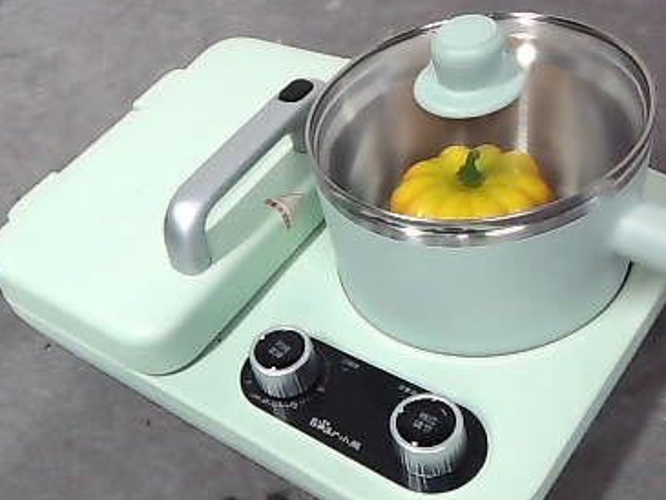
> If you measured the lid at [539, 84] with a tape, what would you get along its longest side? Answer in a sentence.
The actual length of the lid at [539, 84] is close to 15.4 cm.
